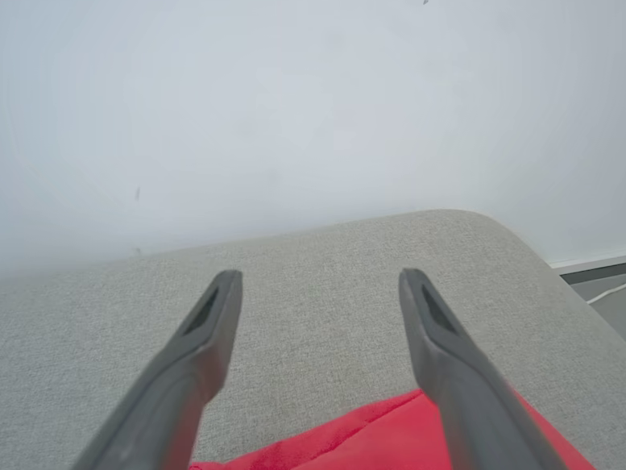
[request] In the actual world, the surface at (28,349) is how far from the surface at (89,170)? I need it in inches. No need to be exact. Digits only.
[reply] 10
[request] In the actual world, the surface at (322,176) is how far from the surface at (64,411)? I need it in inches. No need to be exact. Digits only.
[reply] 15
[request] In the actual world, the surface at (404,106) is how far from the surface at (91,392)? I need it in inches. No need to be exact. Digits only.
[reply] 18
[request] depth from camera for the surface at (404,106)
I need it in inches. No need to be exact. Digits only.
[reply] 20
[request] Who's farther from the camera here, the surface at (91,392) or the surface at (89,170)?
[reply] surface at (89,170)
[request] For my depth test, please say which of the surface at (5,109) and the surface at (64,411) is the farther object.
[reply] surface at (5,109)
